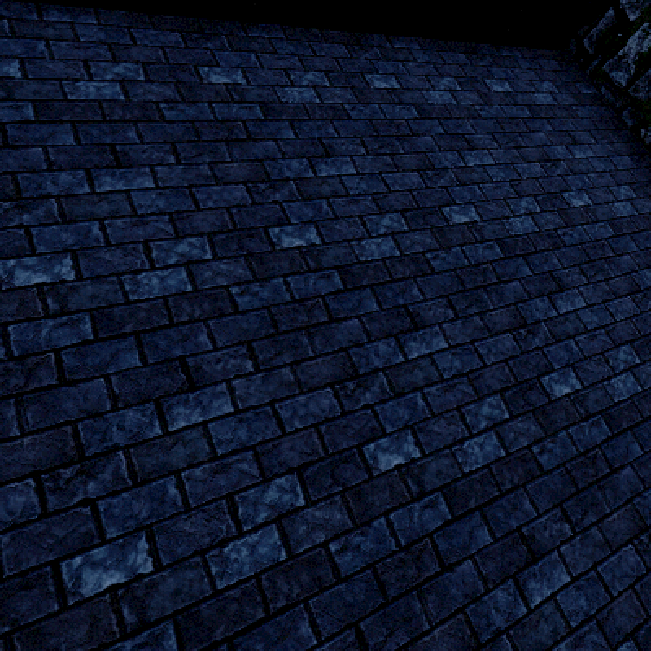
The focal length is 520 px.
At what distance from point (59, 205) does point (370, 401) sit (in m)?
2.07

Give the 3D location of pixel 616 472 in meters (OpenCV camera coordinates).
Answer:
(1.93, 0.97, 3.43)

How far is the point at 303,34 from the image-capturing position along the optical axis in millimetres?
4529

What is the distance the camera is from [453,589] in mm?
2686

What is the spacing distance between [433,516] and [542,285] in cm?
215

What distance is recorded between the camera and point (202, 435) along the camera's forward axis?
2.61 m

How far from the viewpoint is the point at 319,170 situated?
380 cm

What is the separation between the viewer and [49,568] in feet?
7.06

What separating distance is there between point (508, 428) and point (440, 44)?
4081mm

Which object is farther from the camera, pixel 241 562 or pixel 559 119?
pixel 559 119

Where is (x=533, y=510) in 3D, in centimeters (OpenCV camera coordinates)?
(123, 109, 307)

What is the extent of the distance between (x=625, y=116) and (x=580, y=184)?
70.3 inches

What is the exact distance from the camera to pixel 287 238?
3.39m

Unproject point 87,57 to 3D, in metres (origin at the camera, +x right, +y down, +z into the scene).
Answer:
(-1.61, -1.81, 3.52)

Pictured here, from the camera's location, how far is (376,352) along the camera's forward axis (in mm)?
3216

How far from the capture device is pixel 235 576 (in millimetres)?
2372

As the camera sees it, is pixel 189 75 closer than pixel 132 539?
No

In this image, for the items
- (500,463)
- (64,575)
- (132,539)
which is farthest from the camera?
(500,463)

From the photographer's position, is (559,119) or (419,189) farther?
(559,119)

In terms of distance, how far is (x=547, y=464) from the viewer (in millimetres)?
3269

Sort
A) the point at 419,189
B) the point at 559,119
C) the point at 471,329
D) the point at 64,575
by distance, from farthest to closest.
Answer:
the point at 559,119
the point at 419,189
the point at 471,329
the point at 64,575

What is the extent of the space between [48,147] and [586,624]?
4.08m

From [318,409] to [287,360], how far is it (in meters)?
0.33
